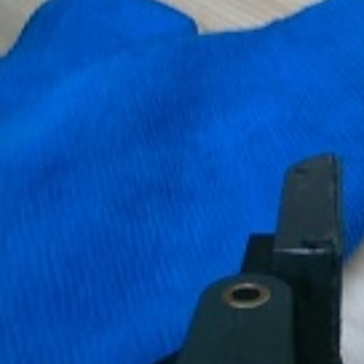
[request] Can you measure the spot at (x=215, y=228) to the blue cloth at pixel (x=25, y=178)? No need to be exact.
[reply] I get 5 centimetres.
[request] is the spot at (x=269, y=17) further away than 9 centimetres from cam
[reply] yes
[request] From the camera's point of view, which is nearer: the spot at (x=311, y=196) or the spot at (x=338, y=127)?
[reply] Should be the spot at (x=311, y=196).
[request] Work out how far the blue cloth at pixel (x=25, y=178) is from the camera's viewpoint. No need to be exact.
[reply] Close to 17 centimetres.
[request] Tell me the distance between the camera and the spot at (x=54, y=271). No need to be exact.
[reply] Looks like 15 centimetres.
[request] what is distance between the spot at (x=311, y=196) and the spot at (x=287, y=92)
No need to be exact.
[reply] ~9 centimetres
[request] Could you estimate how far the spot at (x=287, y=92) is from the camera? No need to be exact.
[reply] Approximately 17 centimetres.
